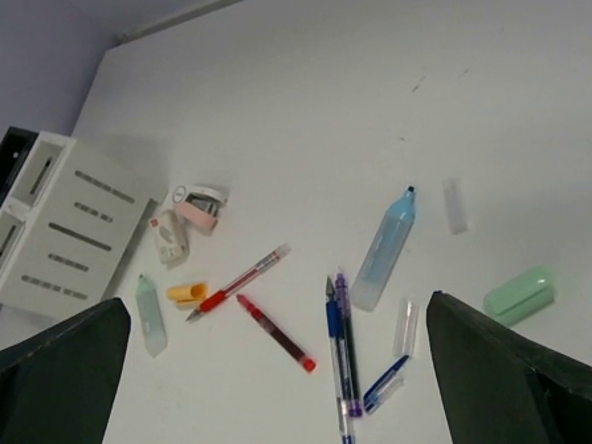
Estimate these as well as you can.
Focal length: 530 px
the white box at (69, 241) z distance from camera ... 567 millimeters
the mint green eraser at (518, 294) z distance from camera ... 330 millimeters
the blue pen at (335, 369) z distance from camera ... 401 millimeters
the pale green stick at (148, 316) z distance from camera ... 560 millimeters
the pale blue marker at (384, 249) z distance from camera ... 412 millimeters
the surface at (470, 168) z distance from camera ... 404 millimeters
